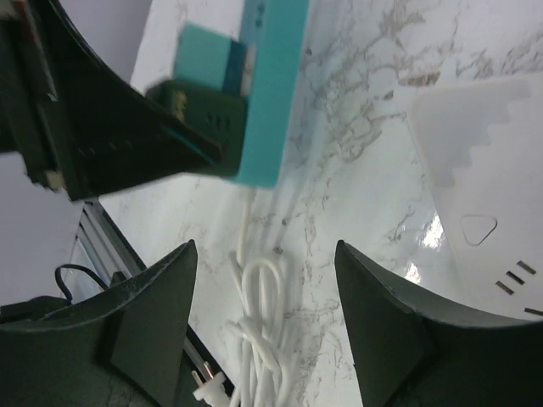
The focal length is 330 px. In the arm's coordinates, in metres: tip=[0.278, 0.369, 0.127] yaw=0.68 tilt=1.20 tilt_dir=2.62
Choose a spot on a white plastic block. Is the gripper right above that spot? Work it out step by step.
White plastic block: at (484, 187)
Where the gripper would land: (375, 256)
Offset right in the image ≈ 0.076 m
Offset up in the image ≈ 0.027 m
Image right, in the arm's axes = (cos(yaw), sin(yaw)) = (cos(0.68), sin(0.68)) = (0.778, 0.629)
Image up, in the arm's axes = (-sin(yaw), cos(yaw)) = (-0.629, 0.778)
Move = offset right × image right + offset up × image up = 0.076 × (0.778, 0.629) + 0.027 × (-0.629, 0.778) = (0.042, 0.069) m
Goal = tip + move = (0.278, 0.369) + (0.042, 0.069) = (0.320, 0.438) m
Length of the move = √(0.042² + 0.069²) = 0.081 m
Lined up (within 0.02 m)? 0.081 ≥ 0.02, so no
